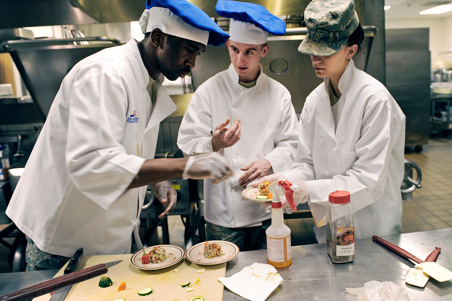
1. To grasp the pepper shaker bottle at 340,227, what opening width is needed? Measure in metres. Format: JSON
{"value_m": 0.08}
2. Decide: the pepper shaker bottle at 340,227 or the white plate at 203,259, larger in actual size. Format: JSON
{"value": "pepper shaker bottle"}
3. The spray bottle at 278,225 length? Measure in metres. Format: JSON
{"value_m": 0.25}
